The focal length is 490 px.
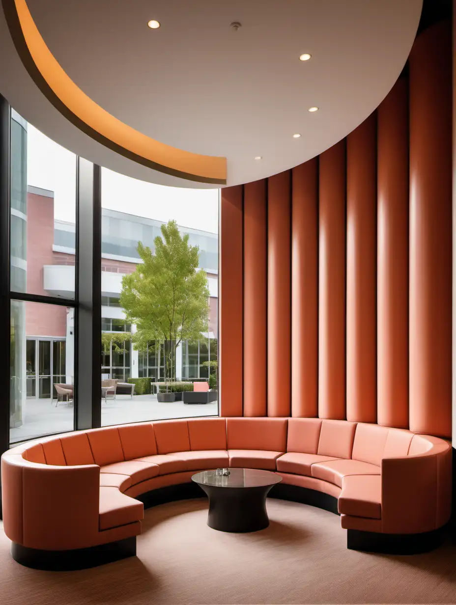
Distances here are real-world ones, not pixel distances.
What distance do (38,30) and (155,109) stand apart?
1232mm

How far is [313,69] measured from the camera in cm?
370

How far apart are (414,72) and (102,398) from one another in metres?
5.41

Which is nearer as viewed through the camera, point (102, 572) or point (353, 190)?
point (102, 572)

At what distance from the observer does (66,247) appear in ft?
19.6

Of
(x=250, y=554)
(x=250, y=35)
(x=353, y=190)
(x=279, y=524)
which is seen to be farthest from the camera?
(x=353, y=190)

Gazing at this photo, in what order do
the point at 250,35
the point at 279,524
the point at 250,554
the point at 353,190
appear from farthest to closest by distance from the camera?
the point at 353,190, the point at 279,524, the point at 250,554, the point at 250,35

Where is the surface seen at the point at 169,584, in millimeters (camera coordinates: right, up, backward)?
(-422, -2029, -3539)

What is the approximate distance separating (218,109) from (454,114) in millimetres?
2132

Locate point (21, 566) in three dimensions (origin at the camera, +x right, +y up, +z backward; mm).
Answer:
(-1613, -2062, -3844)

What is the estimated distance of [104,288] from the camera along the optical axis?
22.4 feet

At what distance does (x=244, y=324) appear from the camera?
6.82 metres

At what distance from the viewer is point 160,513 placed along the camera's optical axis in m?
5.16

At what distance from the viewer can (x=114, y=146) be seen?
4941mm

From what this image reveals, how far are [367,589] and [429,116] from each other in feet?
14.3

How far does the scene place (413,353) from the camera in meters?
5.07

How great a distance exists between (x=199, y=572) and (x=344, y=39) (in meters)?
3.98

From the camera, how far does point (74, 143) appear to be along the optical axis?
475cm

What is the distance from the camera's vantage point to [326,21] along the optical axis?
3145 millimetres

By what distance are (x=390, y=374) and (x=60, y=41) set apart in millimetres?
4385

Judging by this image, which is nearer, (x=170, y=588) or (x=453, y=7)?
(x=170, y=588)

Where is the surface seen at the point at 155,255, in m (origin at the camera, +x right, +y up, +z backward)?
(-1.27, 0.83, -8.60)

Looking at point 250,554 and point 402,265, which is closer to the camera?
point 250,554
